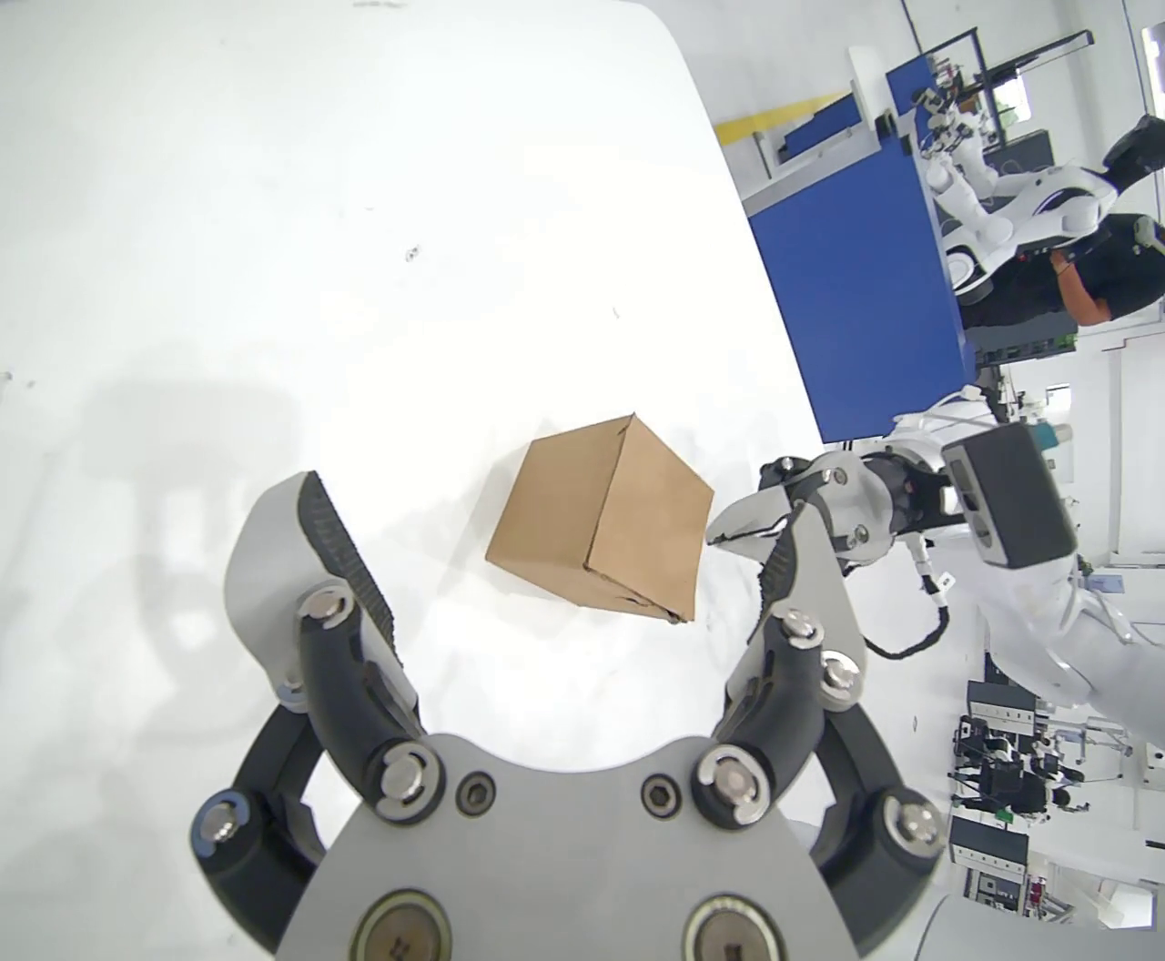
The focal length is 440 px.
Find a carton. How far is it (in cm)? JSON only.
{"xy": [599, 518], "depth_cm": 19.2}
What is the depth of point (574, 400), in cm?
29.6
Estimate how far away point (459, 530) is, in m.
0.23
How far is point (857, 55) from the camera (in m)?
1.33
